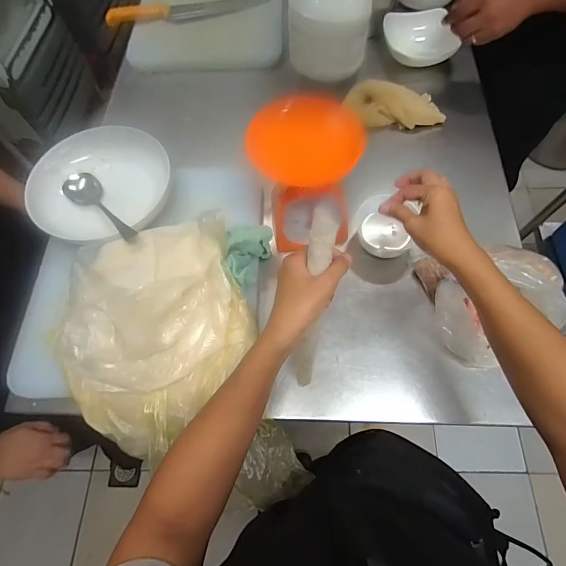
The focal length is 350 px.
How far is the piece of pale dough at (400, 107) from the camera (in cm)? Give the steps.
Edge pixels: (343, 102), (436, 105)
Real size across the view ≈ 18.2 cm
Apparent size = √((436 - 343)² + (105 - 102)²) = 93 px
Depth = focal length × real size / apparent size = 350 × 18.2 / 93 = 68.5 cm
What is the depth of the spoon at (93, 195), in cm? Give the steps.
Edge pixels: (65, 180), (138, 233)
Real size across the view ≈ 14.2 cm
Apparent size = √((138 - 65)² + (233 - 180)²) = 90 px
Depth = focal length × real size / apparent size = 350 × 14.2 / 90 = 55.2 cm
